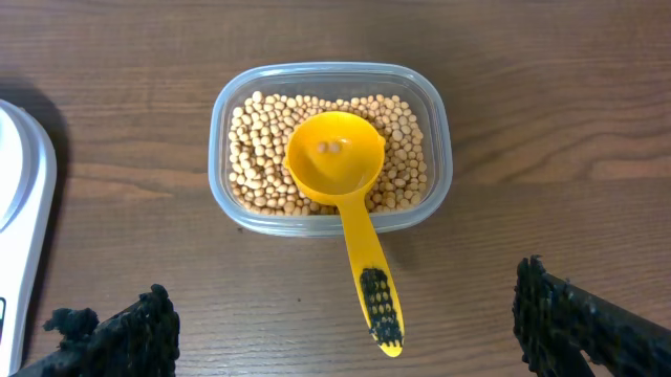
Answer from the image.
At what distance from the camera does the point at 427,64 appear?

roughly 33.6 cm

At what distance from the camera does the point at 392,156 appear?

roughly 25.4 cm

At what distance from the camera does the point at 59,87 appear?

roughly 31.4 cm

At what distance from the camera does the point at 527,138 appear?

roughly 32.0 cm

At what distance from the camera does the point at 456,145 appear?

roughly 31.4 cm

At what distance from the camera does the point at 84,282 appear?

roughly 27.0 cm

